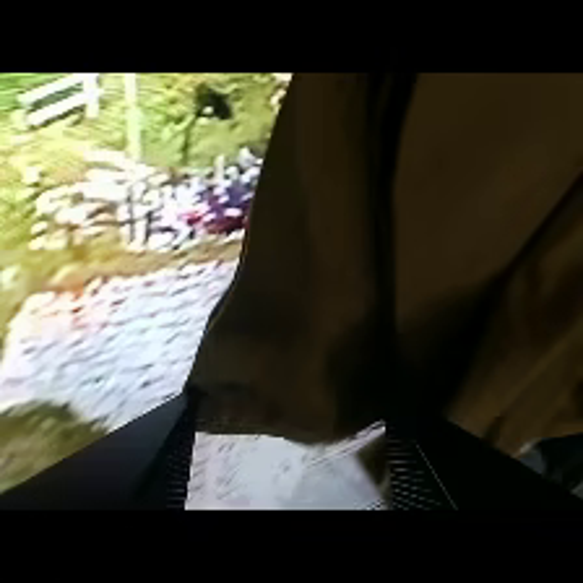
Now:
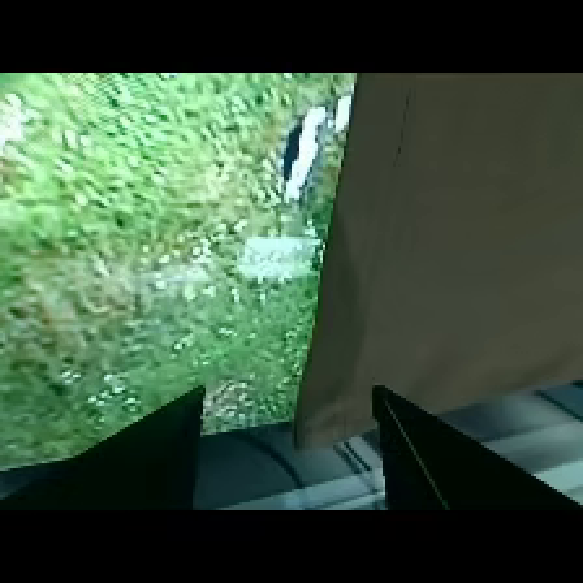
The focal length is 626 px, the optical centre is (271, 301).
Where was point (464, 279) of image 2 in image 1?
out of view
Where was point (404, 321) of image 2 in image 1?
out of view
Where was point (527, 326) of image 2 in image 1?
out of view
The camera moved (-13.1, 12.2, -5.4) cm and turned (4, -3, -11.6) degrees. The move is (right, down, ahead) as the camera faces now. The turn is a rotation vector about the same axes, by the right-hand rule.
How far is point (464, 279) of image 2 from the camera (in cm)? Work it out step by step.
Same point in image 1: out of view, so can't triangulate
Depth by eye ≈ 24.4 cm
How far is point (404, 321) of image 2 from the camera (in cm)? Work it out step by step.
Same point in image 1: out of view, so can't triangulate
Depth by eye ≈ 23.8 cm
